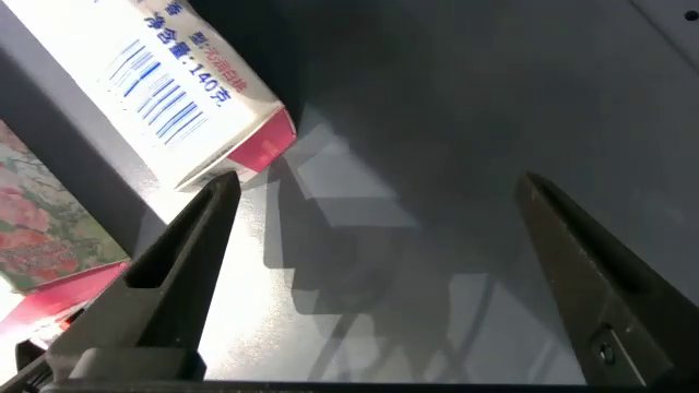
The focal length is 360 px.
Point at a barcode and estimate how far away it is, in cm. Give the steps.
Location: (149, 91)
Edges: (117, 56), (188, 133)
Apparent size = sqrt((188 - 117)^2 + (133 - 56)^2) = 105 px
True size ≈ 3.0 cm
Depth = focal length * true size / apparent size = 360 * 3.0 / 105 = 10.3 cm
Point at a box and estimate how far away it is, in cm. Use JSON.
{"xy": [186, 102], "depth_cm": 10.5}
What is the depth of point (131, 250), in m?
0.162
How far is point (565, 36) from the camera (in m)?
0.183
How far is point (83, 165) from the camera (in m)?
0.163
